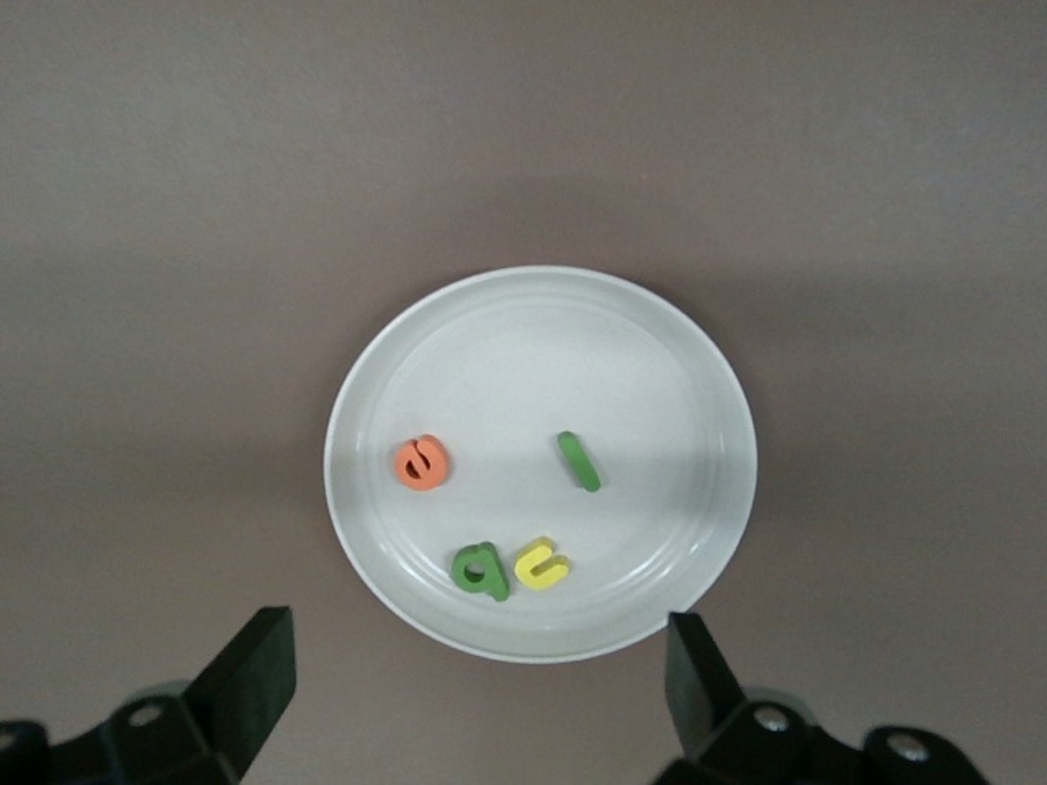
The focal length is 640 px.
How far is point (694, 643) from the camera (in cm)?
12.9
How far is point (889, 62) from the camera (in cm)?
26.2
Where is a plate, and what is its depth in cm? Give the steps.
Pixel: (517, 355)
Endpoints: (324, 464), (754, 464)
Span in pixels = 754 - 324 = 430 px
True span ≈ 19.5 cm
Distance from the camera = focal length · true span / span in pixels = 640 · 19.5 / 430 = 29.0 cm
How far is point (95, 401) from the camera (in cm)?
30.7
